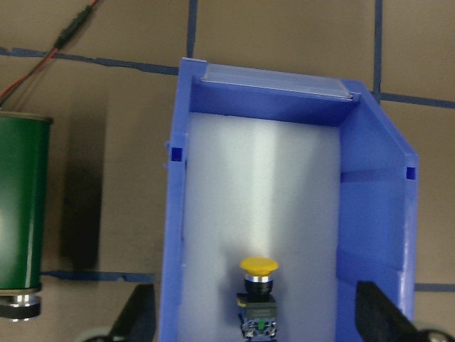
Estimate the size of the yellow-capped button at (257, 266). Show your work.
Physical size ≈ 4.2 cm
Edges: (240, 266), (278, 266)
Size in the image = 278 - 240 = 38 px
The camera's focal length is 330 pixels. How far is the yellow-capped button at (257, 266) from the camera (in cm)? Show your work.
Distance from the camera = focal length × physical size / size in the image = 330 × 4.2 / 38 = 36.5 cm
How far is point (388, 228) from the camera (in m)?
0.319
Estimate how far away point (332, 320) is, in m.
0.392
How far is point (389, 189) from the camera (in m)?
0.320
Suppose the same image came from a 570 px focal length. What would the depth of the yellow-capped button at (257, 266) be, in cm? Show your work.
Distance from the camera = focal length × physical size / size in the image = 570 × 4.2 / 38 = 63.0 cm
